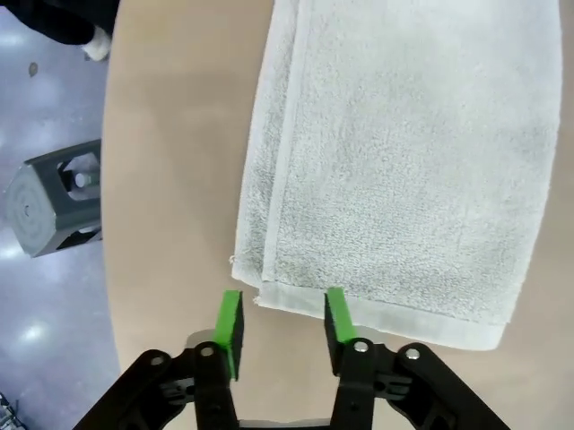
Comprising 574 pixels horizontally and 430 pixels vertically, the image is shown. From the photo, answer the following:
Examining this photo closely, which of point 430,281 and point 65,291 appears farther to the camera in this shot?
point 65,291

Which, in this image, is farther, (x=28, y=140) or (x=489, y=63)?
(x=28, y=140)

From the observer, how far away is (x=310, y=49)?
0.16 meters

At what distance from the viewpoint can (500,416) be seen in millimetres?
200

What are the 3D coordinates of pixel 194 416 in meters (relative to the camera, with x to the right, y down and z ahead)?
(-0.081, 0.172, 0.242)

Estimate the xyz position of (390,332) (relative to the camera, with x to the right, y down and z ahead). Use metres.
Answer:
(0.068, 0.073, 0.195)

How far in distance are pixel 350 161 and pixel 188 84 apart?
0.348 ft

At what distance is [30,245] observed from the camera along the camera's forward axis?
80.1 cm

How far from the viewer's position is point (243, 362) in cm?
21.8

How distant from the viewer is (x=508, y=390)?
193mm

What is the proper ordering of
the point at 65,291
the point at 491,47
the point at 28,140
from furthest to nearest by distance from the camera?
1. the point at 65,291
2. the point at 28,140
3. the point at 491,47

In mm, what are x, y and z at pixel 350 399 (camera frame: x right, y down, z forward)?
(18, 49, 79)

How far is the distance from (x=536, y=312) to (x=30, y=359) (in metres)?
2.54

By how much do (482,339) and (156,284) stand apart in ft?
0.77

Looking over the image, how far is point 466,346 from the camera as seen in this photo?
0.623 feet

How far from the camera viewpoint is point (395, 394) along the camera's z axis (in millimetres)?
95

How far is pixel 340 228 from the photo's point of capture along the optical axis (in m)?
0.18

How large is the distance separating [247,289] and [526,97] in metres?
0.21

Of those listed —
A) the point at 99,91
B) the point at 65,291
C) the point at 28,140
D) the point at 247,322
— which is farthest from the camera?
the point at 65,291

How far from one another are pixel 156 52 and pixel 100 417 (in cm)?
19.7

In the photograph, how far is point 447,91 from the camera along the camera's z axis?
0.16 m

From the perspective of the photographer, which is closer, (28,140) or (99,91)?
(99,91)

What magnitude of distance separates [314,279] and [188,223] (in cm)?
8.6
